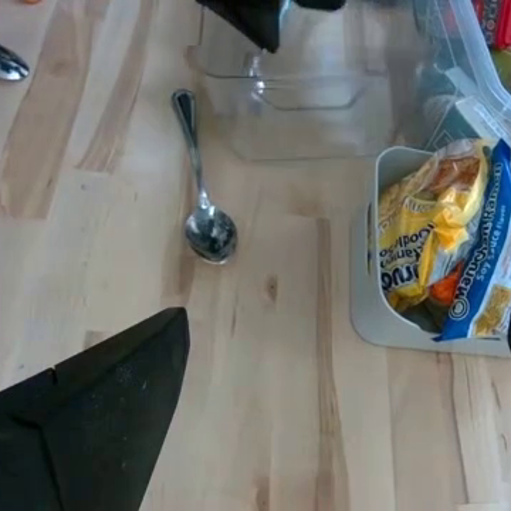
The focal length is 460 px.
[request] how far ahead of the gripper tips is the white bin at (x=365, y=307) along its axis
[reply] ~20.7 cm
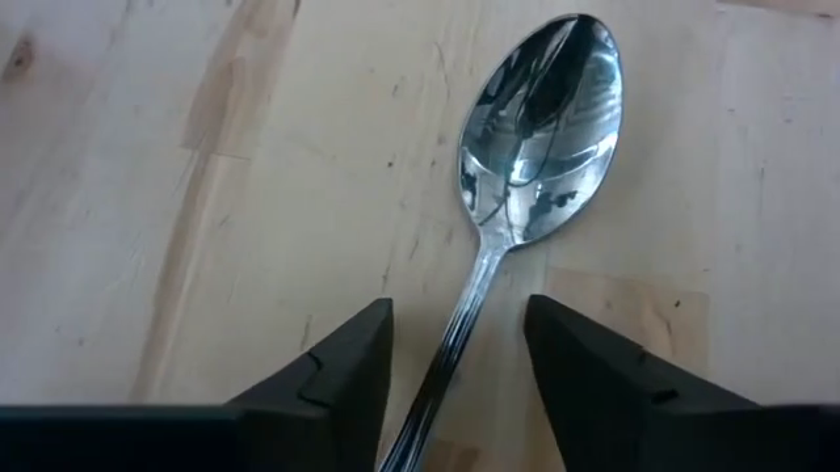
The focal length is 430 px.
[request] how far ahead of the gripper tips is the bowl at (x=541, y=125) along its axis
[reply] ~1.3 cm
